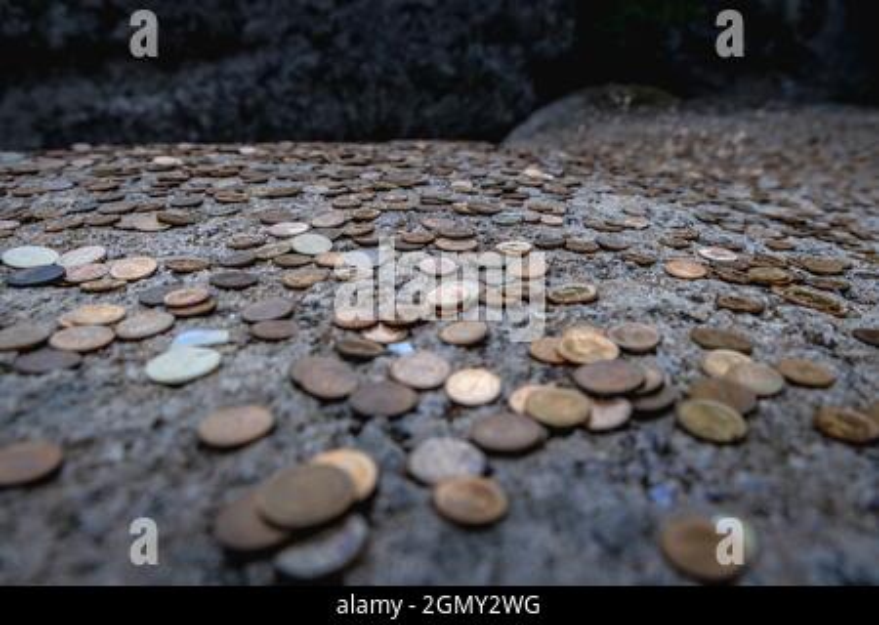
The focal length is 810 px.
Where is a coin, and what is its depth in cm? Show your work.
Pixel: (305, 497)
Edge pixels: (256, 504), (352, 489)
Size in the image = √((352 - 256)² + (504 - 489)²) = 97 px
True size ≈ 2.3 cm
Depth = focal length × true size / size in the image = 810 × 2.3 / 97 = 19.2 cm
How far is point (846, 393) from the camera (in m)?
0.244
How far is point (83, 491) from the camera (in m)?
0.198
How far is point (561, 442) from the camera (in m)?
0.219
